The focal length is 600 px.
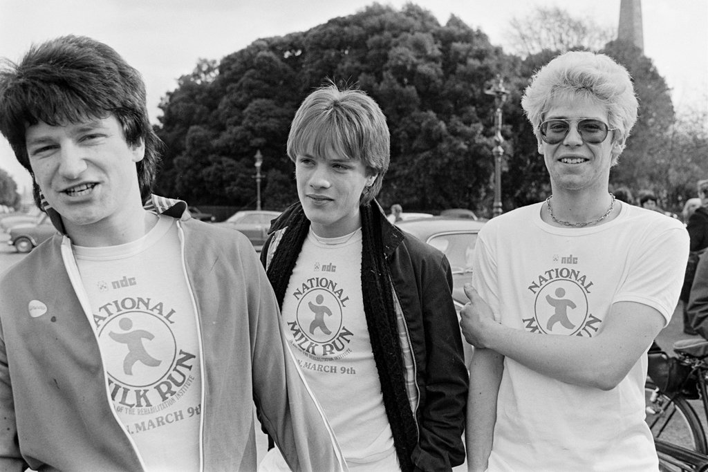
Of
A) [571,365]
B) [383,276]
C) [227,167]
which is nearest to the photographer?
[571,365]

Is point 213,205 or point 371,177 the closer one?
point 371,177

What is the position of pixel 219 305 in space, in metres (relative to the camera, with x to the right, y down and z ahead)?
(-0.33, 0.17, 1.46)

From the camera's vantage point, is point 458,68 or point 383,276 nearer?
point 383,276

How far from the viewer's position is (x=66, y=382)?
1.31 metres

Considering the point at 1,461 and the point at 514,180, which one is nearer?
the point at 1,461

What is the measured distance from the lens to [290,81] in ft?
105

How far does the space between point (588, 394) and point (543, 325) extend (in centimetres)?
23

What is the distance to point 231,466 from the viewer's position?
1.46 m

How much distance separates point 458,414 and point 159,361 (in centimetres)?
102

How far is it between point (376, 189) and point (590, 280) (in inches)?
32.3

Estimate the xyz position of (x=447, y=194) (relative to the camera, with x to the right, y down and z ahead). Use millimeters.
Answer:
(4308, -1908, 27406)

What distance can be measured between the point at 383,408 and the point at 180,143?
1462 inches

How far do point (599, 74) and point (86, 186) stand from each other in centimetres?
149

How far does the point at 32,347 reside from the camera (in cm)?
131

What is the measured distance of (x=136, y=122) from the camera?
1487 mm

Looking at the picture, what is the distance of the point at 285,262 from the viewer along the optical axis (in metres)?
2.11

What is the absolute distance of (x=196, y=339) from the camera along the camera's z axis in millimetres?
1429

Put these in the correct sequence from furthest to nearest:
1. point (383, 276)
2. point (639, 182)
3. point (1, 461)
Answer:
point (639, 182) > point (383, 276) > point (1, 461)

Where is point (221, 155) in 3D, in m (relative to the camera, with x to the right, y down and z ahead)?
(-7.48, -4.53, 33.69)

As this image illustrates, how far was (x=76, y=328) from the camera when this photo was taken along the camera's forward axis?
1.35 metres

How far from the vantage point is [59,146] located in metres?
1.39

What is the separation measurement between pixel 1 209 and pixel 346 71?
49.5 meters
